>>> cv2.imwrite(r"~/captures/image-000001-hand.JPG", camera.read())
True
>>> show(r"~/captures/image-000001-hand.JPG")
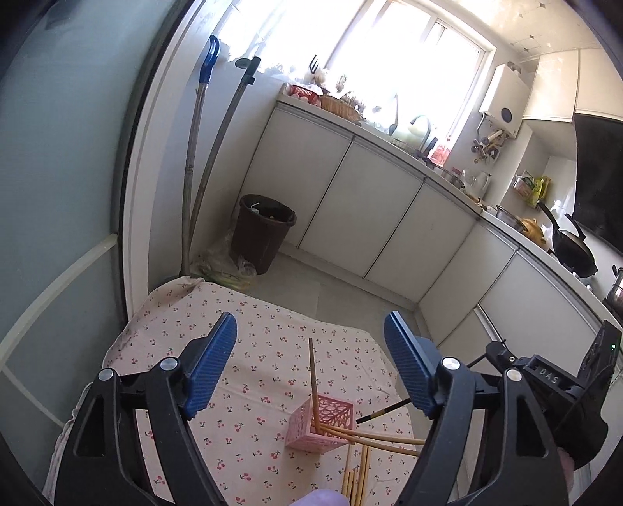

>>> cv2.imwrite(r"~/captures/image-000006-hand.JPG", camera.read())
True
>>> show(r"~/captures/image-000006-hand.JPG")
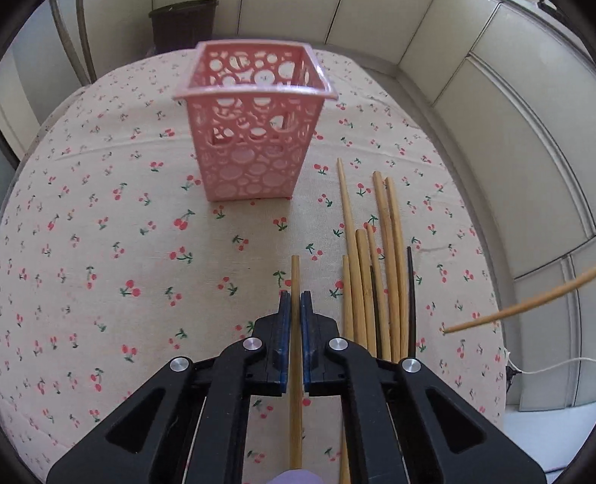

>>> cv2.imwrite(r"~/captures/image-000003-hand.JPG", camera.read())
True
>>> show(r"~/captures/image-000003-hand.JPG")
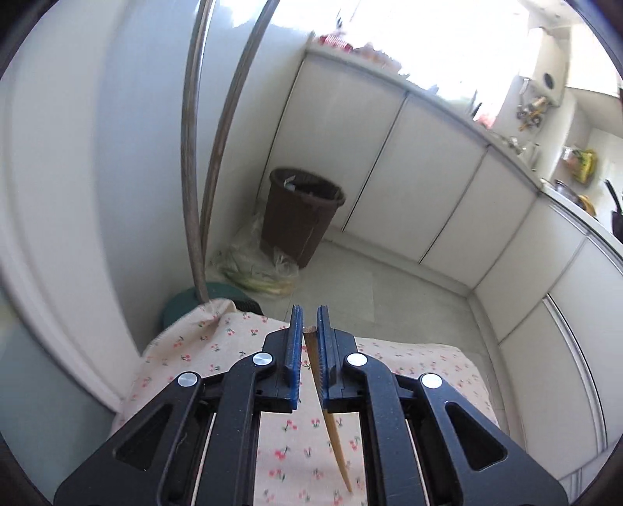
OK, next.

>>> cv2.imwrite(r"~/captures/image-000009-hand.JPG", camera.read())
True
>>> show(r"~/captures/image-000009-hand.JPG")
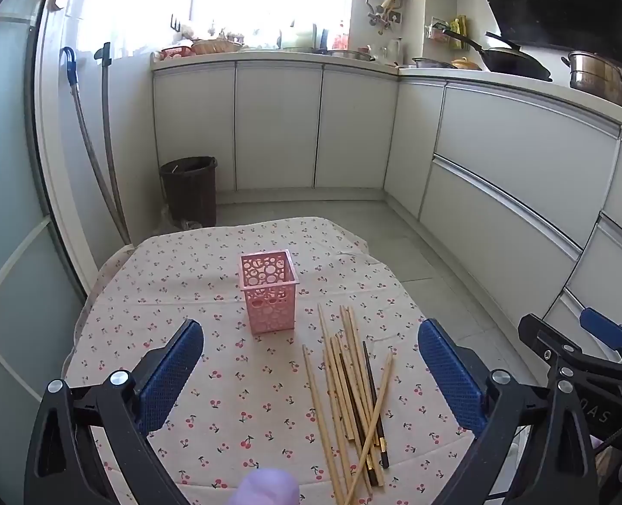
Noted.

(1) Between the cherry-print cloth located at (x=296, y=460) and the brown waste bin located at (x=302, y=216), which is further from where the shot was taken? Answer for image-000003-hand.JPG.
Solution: the brown waste bin
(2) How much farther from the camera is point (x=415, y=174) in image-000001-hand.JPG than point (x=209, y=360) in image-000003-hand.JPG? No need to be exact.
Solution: 783 mm
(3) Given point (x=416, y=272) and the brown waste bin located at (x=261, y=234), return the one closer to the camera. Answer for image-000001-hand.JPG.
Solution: the brown waste bin located at (x=261, y=234)
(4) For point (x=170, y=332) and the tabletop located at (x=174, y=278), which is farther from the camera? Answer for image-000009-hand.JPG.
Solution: the tabletop located at (x=174, y=278)
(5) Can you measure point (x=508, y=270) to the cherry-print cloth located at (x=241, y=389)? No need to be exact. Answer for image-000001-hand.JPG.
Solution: 1060 mm
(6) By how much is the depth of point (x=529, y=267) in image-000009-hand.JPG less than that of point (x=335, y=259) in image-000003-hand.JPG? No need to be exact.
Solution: 442 mm
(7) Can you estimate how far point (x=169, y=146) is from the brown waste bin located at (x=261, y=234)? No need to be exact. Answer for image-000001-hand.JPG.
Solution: 561 mm
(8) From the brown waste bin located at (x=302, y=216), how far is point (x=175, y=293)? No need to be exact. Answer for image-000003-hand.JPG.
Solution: 417 mm
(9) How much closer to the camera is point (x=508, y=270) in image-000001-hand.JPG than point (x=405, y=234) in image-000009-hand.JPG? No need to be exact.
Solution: 444 mm
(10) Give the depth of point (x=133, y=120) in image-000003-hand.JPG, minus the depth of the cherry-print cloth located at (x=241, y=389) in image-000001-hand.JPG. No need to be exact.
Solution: -170 mm
